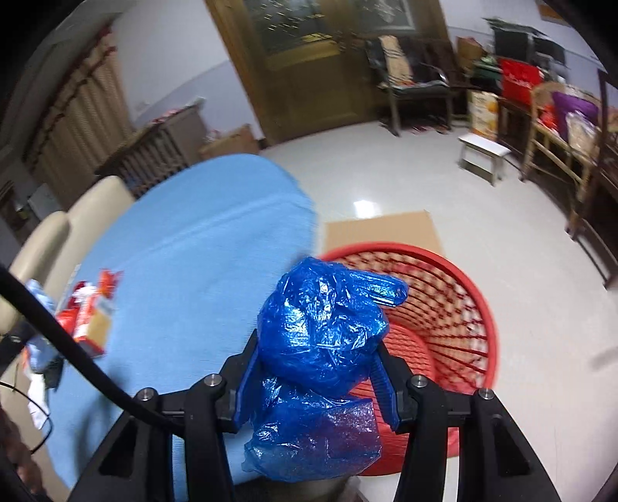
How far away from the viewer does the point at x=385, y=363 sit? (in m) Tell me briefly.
About 0.088 m.

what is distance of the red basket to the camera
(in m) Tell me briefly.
The red basket sits about 0.222 m away.

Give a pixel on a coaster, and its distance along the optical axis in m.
I don't see a coaster.

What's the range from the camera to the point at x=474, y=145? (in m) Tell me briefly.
Depth: 1.021 m.

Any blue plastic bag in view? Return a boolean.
True

